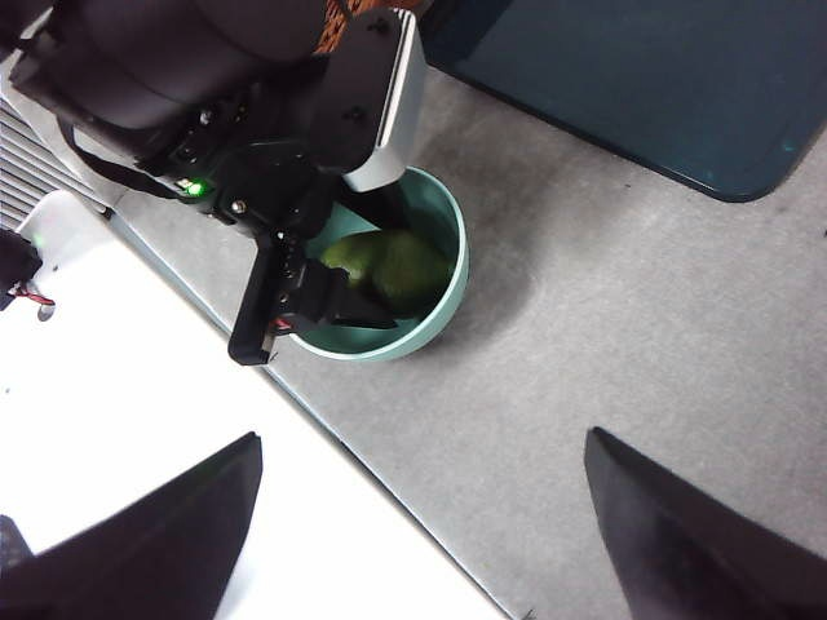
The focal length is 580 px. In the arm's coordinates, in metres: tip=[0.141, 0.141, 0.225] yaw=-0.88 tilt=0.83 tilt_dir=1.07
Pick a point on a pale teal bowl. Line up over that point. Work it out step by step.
Pale teal bowl: at (442, 304)
Going straight down, the gripper lands at: (572, 507)
Offset right in the picture: about -0.045 m
Offset up in the picture: about 0.092 m
Picture right, in the arm's axes = (cos(yaw), sin(yaw)) = (cos(-0.88), sin(-0.88)) = (0.637, -0.771)
Picture up, in the arm's axes = (-sin(yaw), cos(yaw)) = (0.771, 0.637)
Move = offset right * picture right + offset up * picture up = -0.045 * (0.637, -0.771) + 0.092 * (0.771, 0.637) = (0.042, 0.093) m
New position = tip + move = (0.141, 0.141) + (0.042, 0.093) = (0.183, 0.234) m
Distance to move = sqrt(0.042^2 + 0.093^2) = 0.102 m
Lined up before the move (within 0.02 m)? 0.102 >= 0.02, so no
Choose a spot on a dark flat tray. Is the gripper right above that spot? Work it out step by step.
Dark flat tray: at (620, 78)
Going straight down, the gripper lands at: (572, 507)
Offset right in the picture: about 0.053 m
Offset up in the picture: about 0.252 m
Picture right, in the arm's axes = (cos(yaw), sin(yaw)) = (cos(-0.88), sin(-0.88)) = (0.637, -0.771)
Picture up, in the arm's axes = (-sin(yaw), cos(yaw)) = (0.771, 0.637)
Move = offset right * picture right + offset up * picture up = 0.053 * (0.637, -0.771) + 0.252 * (0.771, 0.637) = (0.228, 0.120) m
New position = tip + move = (0.141, 0.141) + (0.228, 0.120) = (0.369, 0.261) m
Distance to move = sqrt(0.228^2 + 0.120^2) = 0.258 m
Lined up (within 0.02 m)? 0.258 >= 0.02, so no
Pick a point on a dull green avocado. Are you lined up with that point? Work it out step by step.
Dull green avocado: at (389, 265)
Going straight down, the gripper lands at: (572, 507)
Offset right in the picture: about -0.076 m
Offset up in the picture: about 0.119 m
Picture right, in the arm's axes = (cos(yaw), sin(yaw)) = (cos(-0.88), sin(-0.88)) = (0.637, -0.771)
Picture up, in the arm's axes = (-sin(yaw), cos(yaw)) = (0.771, 0.637)
Move = offset right * picture right + offset up * picture up = -0.076 * (0.637, -0.771) + 0.119 * (0.771, 0.637) = (0.043, 0.134) m
New position = tip + move = (0.141, 0.141) + (0.043, 0.134) = (0.184, 0.275) m
Distance to move = sqrt(0.043^2 + 0.134^2) = 0.141 m
Lined up (within 0.02 m)? 0.141 >= 0.02, so no
